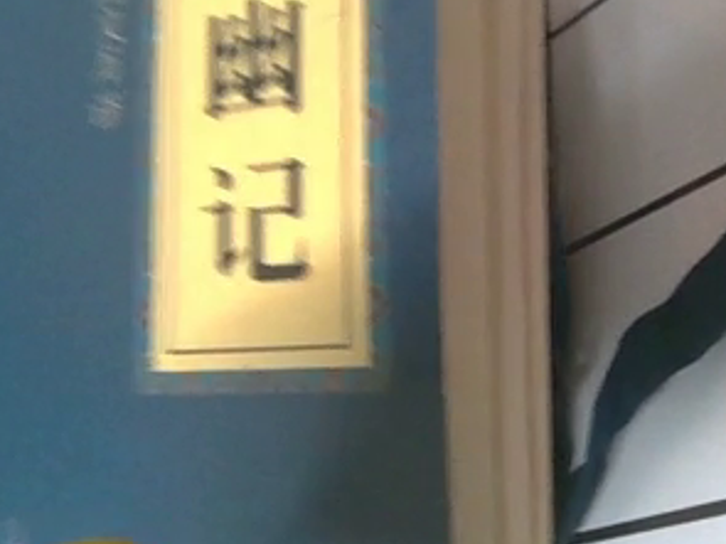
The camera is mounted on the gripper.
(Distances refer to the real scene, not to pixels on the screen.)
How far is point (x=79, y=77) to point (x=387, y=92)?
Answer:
~4.7 cm
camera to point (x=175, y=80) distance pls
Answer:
~12.1 cm
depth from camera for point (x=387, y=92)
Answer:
~10.4 cm
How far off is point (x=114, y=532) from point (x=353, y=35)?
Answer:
~6.4 cm
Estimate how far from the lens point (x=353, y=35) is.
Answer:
~10.7 cm
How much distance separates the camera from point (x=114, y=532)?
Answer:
~12.1 cm
